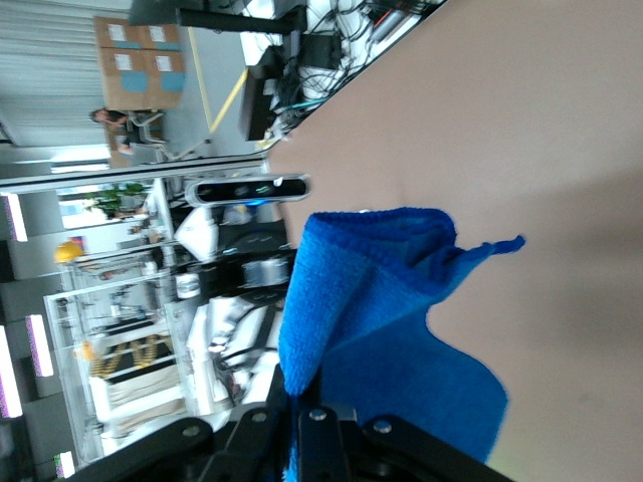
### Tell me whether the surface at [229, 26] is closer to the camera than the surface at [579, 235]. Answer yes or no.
no

